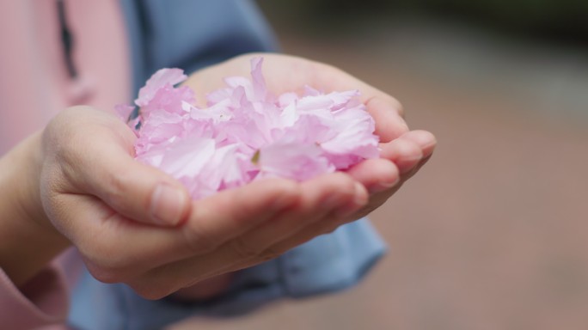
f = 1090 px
the pile of pink petals depth value ... 430 mm
the spot at (x=329, y=210) depth value ... 375 mm
the spot at (x=104, y=247) depth value ... 390 mm
the spot at (x=375, y=179) depth value ... 394 mm
the spot at (x=147, y=137) depth value ... 440 mm
